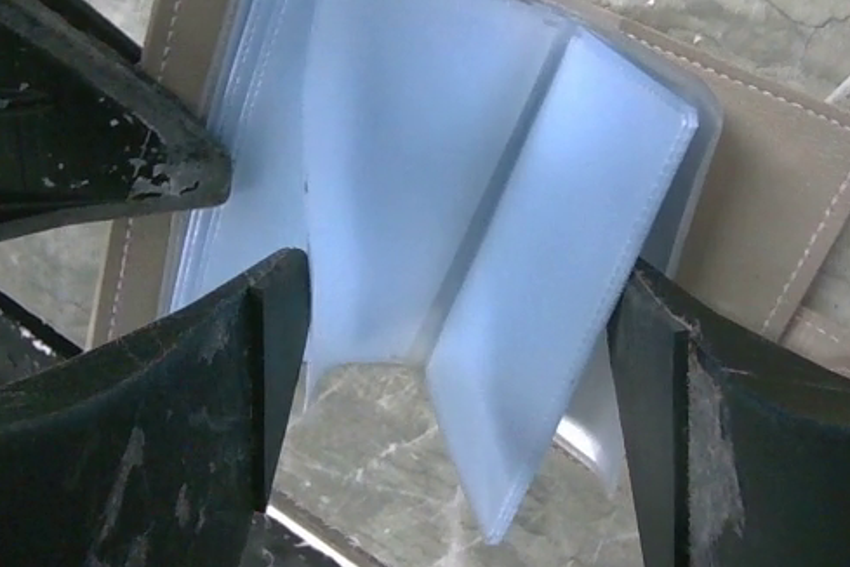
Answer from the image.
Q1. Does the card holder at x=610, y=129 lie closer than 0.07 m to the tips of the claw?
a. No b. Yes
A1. b.

